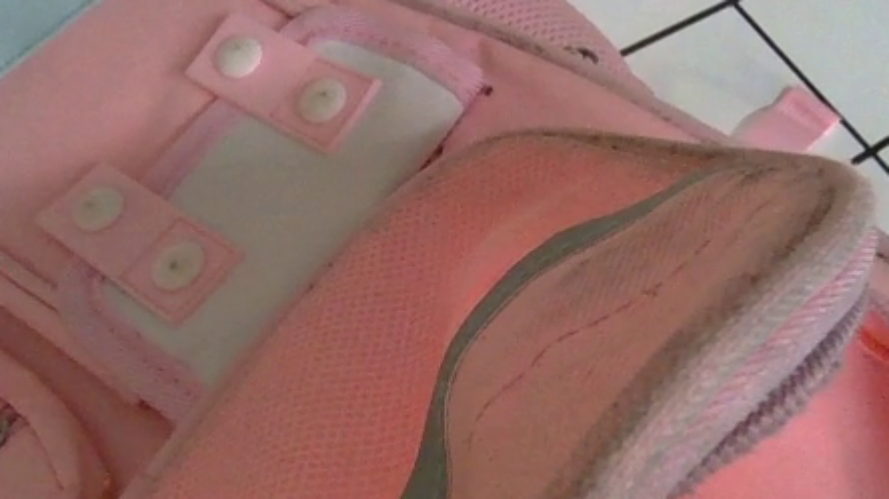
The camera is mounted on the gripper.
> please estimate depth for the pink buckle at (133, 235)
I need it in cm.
Depth: 24.2 centimeters.
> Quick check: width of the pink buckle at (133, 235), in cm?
About 2.8 centimeters.
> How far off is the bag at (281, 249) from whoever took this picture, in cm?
The bag at (281, 249) sits about 23.8 centimeters away.
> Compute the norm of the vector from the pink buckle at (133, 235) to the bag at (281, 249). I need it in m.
About 0.047 meters apart.
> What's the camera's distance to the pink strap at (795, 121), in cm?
Roughly 36.3 centimeters.
